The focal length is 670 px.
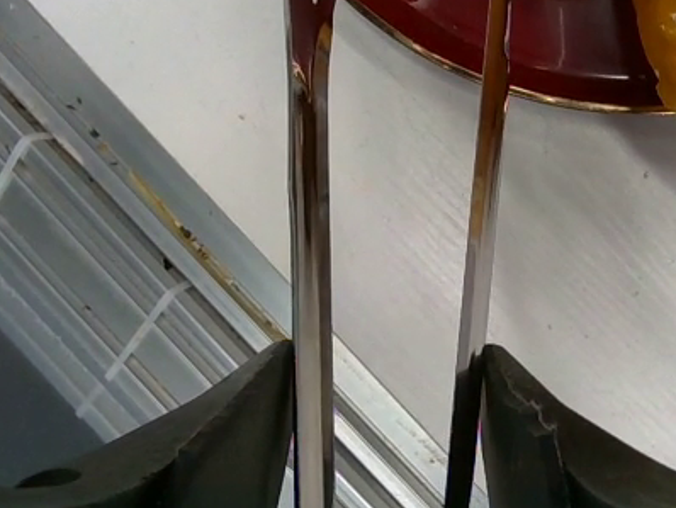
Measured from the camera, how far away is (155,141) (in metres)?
0.305

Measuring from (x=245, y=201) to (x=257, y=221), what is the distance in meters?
0.010

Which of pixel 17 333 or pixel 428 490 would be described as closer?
pixel 428 490

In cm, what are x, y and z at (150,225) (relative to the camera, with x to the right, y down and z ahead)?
(-8.8, -1.3, 33.0)

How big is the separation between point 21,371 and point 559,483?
1.133ft

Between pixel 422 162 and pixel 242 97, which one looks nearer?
pixel 422 162

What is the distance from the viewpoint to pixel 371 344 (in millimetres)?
281

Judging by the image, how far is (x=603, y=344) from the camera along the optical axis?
0.242 m

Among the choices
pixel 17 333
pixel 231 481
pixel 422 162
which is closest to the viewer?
pixel 231 481

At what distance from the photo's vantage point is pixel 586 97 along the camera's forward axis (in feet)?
0.686

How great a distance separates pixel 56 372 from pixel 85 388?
0.018m

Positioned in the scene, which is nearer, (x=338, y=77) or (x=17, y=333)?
(x=338, y=77)

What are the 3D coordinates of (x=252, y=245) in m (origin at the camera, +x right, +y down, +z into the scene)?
(-0.036, -0.003, 0.295)

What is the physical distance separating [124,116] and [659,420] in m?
0.261

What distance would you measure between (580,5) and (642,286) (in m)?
0.101

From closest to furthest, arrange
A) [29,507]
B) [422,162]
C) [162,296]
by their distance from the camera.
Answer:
[29,507], [422,162], [162,296]

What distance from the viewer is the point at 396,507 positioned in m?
0.296

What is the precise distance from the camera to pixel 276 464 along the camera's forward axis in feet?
0.415

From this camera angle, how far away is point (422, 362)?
0.273 meters

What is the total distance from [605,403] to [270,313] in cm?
15.0

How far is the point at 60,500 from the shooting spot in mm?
64

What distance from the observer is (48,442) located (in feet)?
1.188

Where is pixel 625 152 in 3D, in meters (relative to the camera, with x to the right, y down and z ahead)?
(0.102, -0.036, 0.228)
